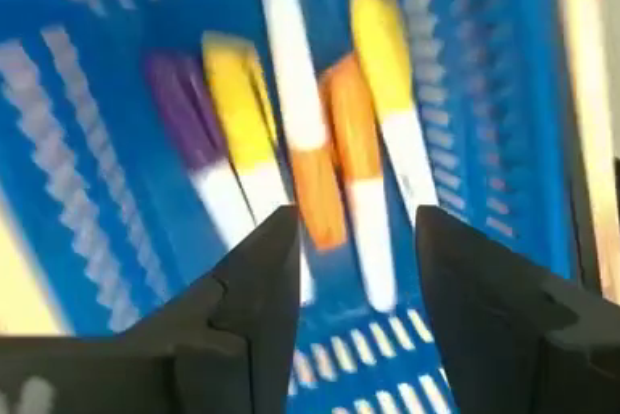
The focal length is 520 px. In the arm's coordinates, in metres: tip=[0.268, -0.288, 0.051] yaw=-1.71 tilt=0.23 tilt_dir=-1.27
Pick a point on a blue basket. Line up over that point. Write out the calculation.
Blue basket: at (42, 24)
Going straight down, the gripper lands at: (311, 156)
Gap right in the image ~ -0.066 m
Gap up in the image ~ 0.039 m
Image right, in the arm's axes = (cos(yaw), sin(yaw)) = (cos(-1.71), sin(-1.71)) = (-0.139, -0.990)
Image up, in the arm's axes = (-sin(yaw), cos(yaw)) = (0.990, -0.139)
Move = gap right * image right + gap up * image up = -0.066 * (-0.139, -0.990) + 0.039 * (0.990, -0.139) = (0.048, 0.060) m
Target = tip + move = (0.268, -0.288) + (0.048, 0.060) = (0.316, -0.228) m
Length of the move = sqrt(0.048**2 + 0.060**2) = 0.077 m
Lined up to begin with (within 0.02 m)? 0.077 >= 0.02, so no
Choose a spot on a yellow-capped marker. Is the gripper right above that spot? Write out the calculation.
Yellow-capped marker: at (239, 99)
Going straight down, the gripper lands at: (311, 156)
Gap right in the image ~ -0.021 m
Gap up in the image ~ 0.017 m
Image right, in the arm's axes = (cos(yaw), sin(yaw)) = (cos(-1.71), sin(-1.71)) = (-0.139, -0.990)
Image up, in the arm's axes = (-sin(yaw), cos(yaw)) = (0.990, -0.139)
Move = gap right * image right + gap up * image up = -0.021 * (-0.139, -0.990) + 0.017 * (0.990, -0.139) = (0.020, 0.018) m
Target = tip + move = (0.268, -0.288) + (0.020, 0.018) = (0.288, -0.270) m
Length of the move = sqrt(0.020**2 + 0.018**2) = 0.027 m
Lined up (within 0.02 m)? 0.027 >= 0.02, so no
